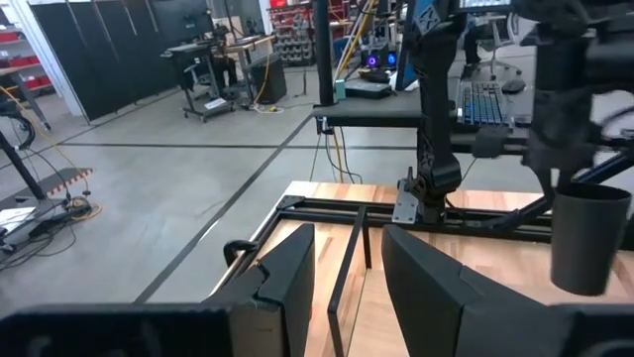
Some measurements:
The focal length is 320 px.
Operator: tcp to the black cup along the approach axis, how far
Robot: 22.3 cm
Operator: how much do we shift the wrist sideways to center the fingers on the black cup
Robot: right: 28.7 cm
